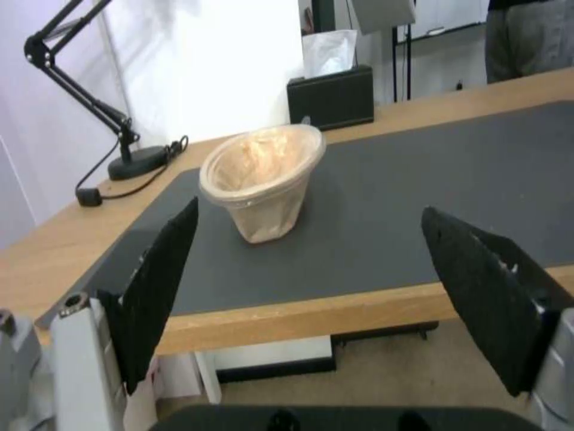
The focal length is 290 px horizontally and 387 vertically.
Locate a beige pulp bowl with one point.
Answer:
(263, 179)

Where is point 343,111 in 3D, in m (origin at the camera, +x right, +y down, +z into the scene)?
(0.133, -0.183, 0.673)

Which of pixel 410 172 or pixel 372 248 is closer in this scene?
pixel 372 248

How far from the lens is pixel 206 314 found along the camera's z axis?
27.5cm

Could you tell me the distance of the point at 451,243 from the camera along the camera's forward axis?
10.3cm

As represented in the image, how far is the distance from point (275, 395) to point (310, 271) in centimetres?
99.0

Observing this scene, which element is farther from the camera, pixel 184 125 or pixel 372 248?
pixel 184 125

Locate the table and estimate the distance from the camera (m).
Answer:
(54, 263), 0.405 m

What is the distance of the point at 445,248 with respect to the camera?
0.107m

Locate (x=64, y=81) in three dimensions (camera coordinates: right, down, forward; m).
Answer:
(-0.504, -0.233, 0.657)

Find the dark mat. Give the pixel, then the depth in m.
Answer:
(418, 179), 0.401 m

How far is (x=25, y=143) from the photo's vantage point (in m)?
0.910

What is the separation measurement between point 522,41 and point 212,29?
3.318 feet

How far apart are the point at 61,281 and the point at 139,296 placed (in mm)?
370

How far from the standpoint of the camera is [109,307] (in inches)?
3.04

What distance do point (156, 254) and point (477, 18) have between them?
10.338 ft

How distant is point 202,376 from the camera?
116.0cm

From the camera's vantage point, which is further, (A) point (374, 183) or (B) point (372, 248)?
(A) point (374, 183)

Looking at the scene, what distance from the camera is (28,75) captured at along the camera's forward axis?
846 mm

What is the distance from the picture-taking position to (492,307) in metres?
0.086
